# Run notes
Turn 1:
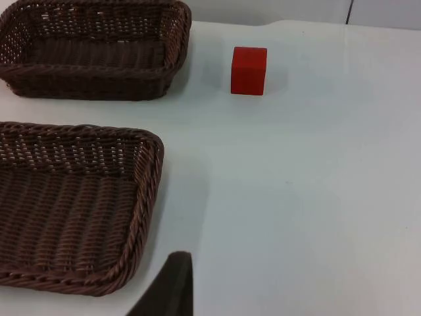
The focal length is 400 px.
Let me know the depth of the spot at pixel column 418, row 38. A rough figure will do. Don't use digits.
six hundred eighty-one millimetres

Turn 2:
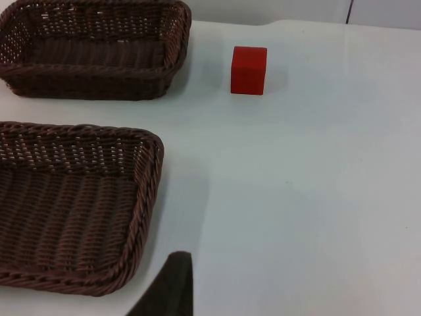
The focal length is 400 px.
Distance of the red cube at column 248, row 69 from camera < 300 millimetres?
no

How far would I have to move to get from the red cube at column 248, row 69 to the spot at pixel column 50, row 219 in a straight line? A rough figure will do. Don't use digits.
three hundred twenty-four millimetres

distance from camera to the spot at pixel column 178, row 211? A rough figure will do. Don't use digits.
four hundred sixty-seven millimetres

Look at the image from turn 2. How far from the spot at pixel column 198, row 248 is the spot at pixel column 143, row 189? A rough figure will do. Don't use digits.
ninety millimetres

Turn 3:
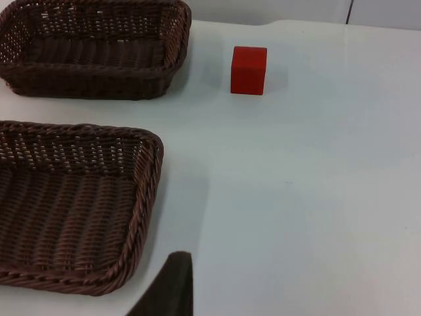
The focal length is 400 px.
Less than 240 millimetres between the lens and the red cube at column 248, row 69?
no

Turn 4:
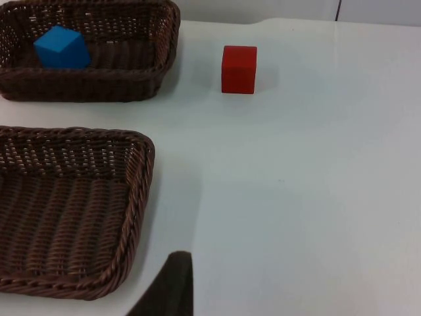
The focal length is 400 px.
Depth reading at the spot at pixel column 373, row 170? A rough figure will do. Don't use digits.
four hundred ninety-six millimetres

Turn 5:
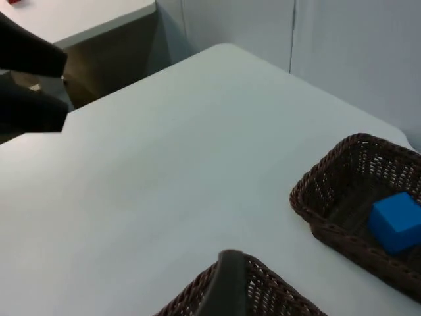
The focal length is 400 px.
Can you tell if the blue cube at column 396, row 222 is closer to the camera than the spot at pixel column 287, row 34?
yes

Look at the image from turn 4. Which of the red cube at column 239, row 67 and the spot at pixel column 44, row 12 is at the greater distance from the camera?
the spot at pixel column 44, row 12

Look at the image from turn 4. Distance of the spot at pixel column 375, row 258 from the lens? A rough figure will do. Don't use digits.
four hundred twenty-one millimetres

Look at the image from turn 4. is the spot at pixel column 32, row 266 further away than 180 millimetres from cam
yes

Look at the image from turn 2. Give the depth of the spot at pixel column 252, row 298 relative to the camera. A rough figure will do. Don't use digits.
three hundred ninety-eight millimetres

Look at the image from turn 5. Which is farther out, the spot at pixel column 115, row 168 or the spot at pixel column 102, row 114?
the spot at pixel column 102, row 114

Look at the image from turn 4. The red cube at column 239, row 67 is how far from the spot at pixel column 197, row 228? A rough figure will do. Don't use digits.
two hundred forty-two millimetres

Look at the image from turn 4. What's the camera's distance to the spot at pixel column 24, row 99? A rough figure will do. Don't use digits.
five hundred ninety-three millimetres

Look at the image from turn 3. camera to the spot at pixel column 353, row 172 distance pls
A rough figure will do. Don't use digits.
four hundred ninety-eight millimetres

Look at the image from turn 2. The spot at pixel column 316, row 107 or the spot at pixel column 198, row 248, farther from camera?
the spot at pixel column 316, row 107

